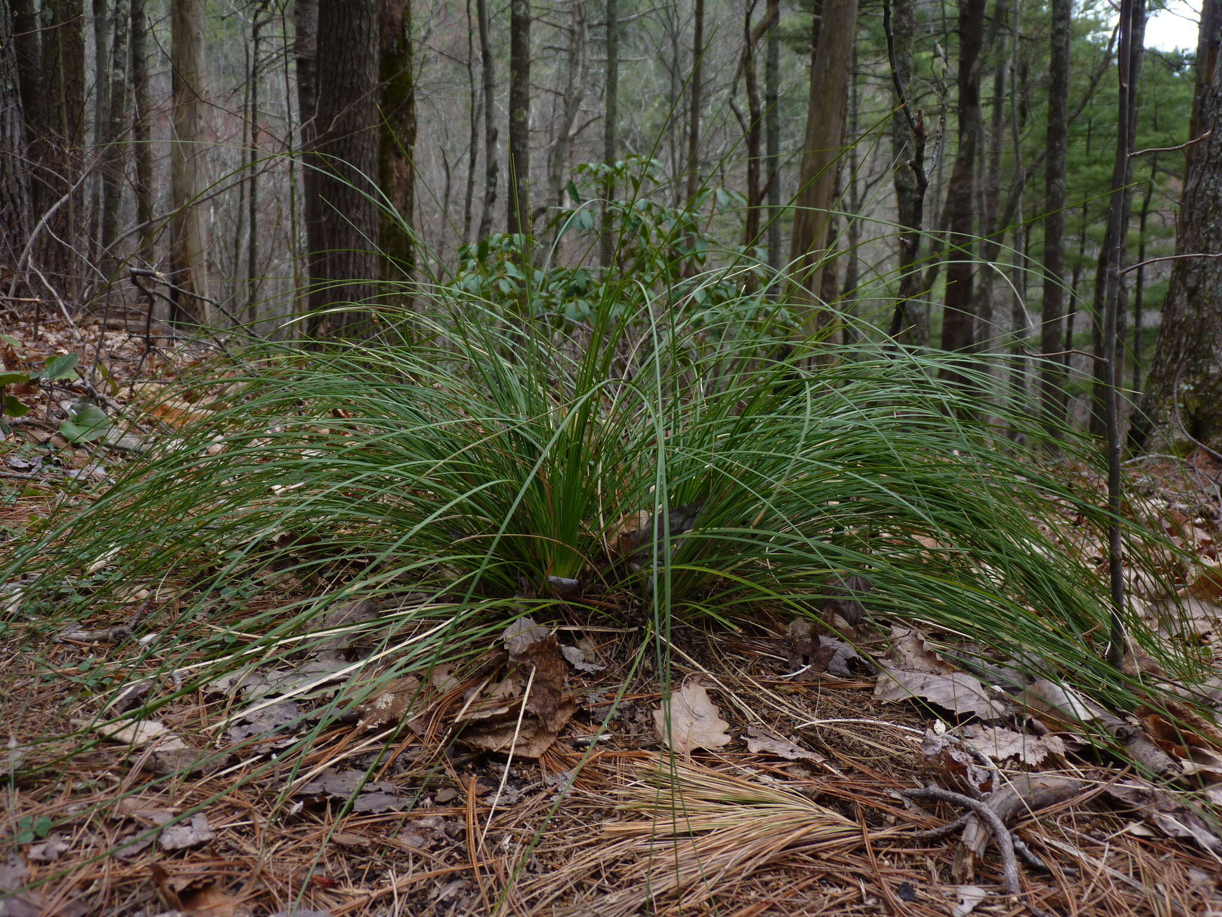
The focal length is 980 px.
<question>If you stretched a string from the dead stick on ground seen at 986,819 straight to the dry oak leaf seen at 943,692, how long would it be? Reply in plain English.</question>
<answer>Taking depth into account, the dead stick on ground seen at 986,819 and the dry oak leaf seen at 943,692 are 16.9 centimeters apart.</answer>
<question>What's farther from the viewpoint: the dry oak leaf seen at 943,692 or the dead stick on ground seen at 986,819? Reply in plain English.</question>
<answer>Between the dry oak leaf seen at 943,692 and the dead stick on ground seen at 986,819, the more distant from the lens is the dry oak leaf.</answer>
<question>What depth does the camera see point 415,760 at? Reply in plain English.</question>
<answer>The z-distance from the camera to point 415,760 is 83.0 centimeters.</answer>
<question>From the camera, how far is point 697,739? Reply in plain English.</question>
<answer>The depth of point 697,739 is 87.3 centimeters.</answer>
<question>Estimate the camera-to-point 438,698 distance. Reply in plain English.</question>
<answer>The estimated depth of point 438,698 from the camera is 88.0 centimeters.</answer>
